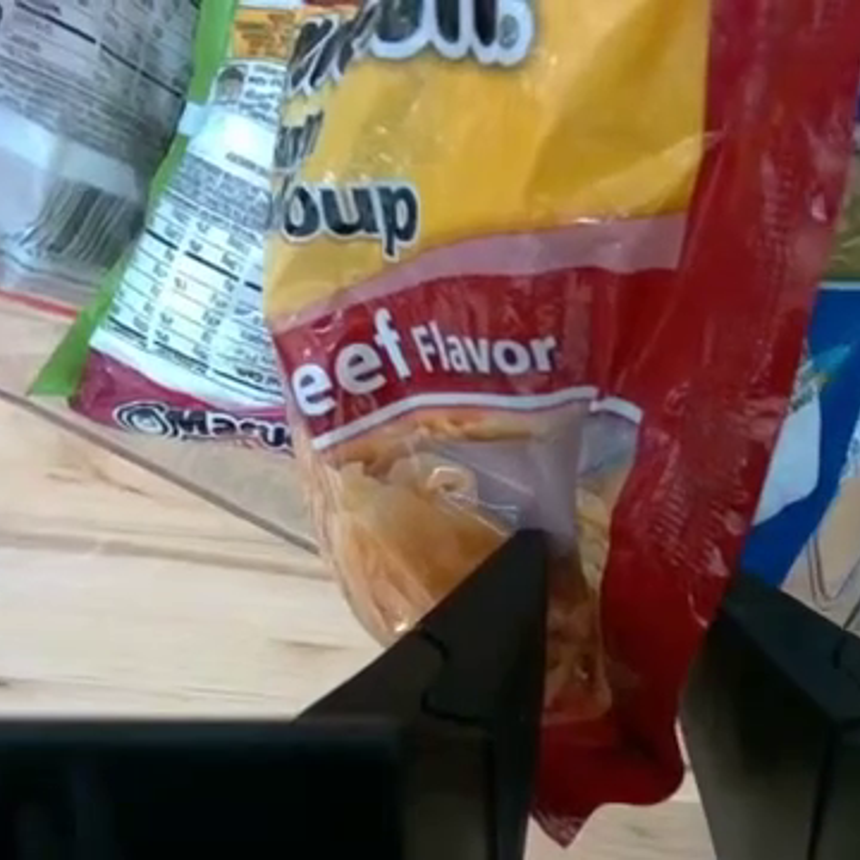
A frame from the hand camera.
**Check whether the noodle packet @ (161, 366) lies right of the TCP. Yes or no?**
No

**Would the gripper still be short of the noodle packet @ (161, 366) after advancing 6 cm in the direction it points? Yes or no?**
Yes

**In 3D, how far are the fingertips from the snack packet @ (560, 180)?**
Around 5.2 cm to the snack packet @ (560, 180).

